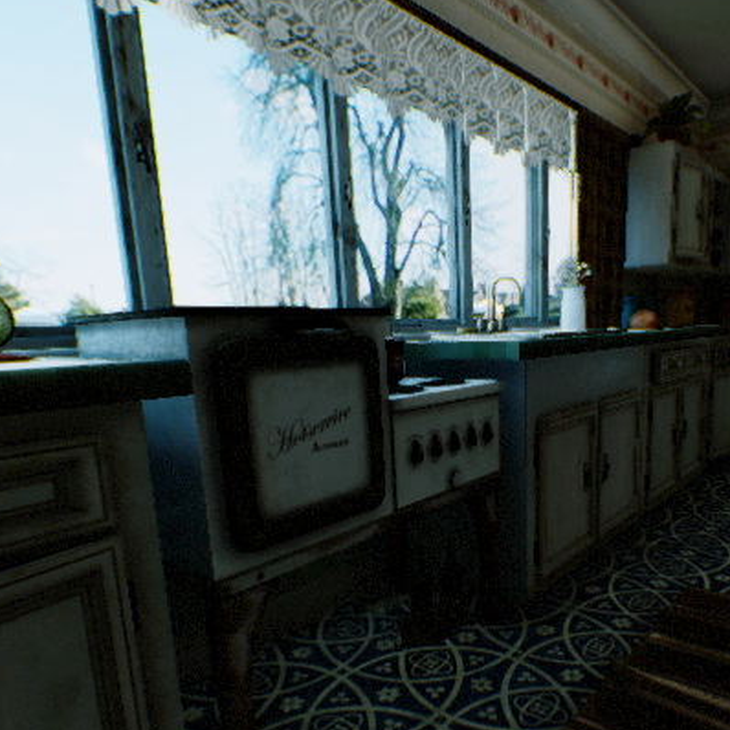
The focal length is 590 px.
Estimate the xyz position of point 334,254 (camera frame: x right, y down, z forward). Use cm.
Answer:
(-11, -45, 266)

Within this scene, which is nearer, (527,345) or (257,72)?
(527,345)

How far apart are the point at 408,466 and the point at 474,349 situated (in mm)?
660

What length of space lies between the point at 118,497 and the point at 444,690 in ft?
4.15

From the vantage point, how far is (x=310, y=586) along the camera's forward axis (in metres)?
2.38

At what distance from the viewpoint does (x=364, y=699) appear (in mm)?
1791

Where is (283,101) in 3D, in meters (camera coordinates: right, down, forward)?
(-8.07, -27.52, 69.43)

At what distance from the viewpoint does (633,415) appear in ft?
9.90

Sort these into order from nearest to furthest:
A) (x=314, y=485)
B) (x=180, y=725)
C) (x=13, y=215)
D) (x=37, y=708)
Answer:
(x=37, y=708) → (x=180, y=725) → (x=314, y=485) → (x=13, y=215)

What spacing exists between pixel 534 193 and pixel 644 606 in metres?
2.65

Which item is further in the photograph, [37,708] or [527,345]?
[527,345]

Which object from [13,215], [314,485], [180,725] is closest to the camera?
[180,725]

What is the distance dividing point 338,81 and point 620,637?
8.20 ft

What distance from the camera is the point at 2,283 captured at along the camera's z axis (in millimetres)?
63990

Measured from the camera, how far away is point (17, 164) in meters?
63.3

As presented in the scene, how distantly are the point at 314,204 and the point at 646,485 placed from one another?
7267 cm

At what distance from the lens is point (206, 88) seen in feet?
221

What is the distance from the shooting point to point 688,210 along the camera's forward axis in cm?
431

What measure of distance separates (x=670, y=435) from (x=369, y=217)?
7263 centimetres

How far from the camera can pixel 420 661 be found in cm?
198

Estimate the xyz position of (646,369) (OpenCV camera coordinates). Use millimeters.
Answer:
(1586, 33, 3143)

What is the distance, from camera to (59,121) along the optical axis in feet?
209

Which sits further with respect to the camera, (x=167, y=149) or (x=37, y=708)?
(x=167, y=149)
